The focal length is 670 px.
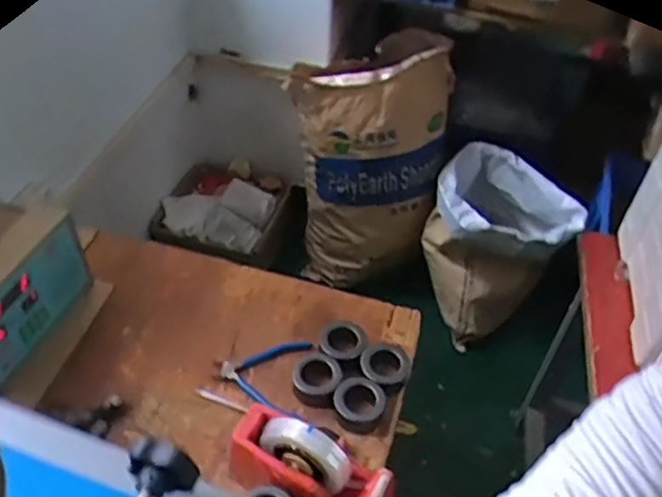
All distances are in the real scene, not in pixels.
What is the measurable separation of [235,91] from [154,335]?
0.957 meters

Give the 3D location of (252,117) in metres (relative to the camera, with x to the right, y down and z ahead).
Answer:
(-0.210, -0.348, 1.776)

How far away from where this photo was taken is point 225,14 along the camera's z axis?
1.607 meters

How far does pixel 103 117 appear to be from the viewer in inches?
75.69

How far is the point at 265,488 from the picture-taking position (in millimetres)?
749

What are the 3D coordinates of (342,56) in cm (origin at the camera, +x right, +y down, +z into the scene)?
(2.6, -44.1, 153.2)

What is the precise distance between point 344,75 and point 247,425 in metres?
0.910

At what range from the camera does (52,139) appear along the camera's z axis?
1.992 metres

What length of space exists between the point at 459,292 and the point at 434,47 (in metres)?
0.599

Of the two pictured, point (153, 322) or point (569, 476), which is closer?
point (569, 476)

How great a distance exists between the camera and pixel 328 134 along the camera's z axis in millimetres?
1495

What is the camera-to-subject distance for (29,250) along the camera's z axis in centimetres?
89.6

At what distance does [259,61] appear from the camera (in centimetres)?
165.2

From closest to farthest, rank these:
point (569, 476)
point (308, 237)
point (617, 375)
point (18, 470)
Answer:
point (569, 476)
point (18, 470)
point (617, 375)
point (308, 237)

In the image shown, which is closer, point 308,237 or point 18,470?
point 18,470

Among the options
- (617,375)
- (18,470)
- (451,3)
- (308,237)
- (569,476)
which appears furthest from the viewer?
(308,237)

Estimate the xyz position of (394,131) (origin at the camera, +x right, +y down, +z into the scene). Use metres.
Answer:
(0.143, -0.263, 1.501)

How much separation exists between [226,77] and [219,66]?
32 millimetres

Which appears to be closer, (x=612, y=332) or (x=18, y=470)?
(x=18, y=470)

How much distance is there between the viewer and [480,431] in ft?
5.371

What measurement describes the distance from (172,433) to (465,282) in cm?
97.0

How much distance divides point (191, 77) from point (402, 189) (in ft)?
2.078

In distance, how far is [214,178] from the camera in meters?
1.943
